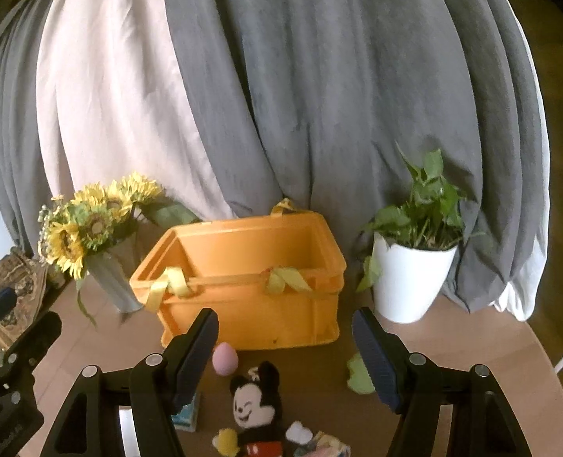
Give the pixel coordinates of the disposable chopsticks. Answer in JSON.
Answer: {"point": null}
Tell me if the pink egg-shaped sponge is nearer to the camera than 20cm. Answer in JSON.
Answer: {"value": false}
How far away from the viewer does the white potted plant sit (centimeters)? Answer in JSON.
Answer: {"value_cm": 30.8}
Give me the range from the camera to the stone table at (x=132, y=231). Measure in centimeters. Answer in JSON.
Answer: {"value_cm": null}
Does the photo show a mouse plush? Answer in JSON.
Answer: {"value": true}
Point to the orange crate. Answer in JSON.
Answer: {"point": [249, 310]}
